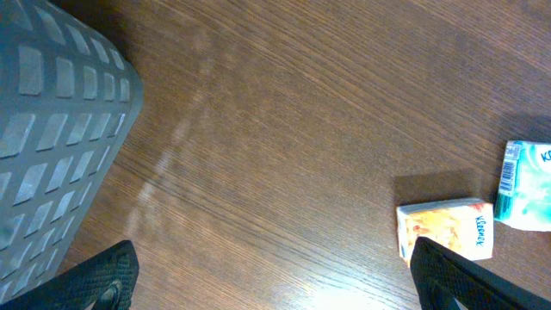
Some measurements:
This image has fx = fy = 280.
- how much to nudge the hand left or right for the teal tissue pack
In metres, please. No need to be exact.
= right: 0.21
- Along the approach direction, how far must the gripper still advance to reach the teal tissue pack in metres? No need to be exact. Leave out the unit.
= 0.13
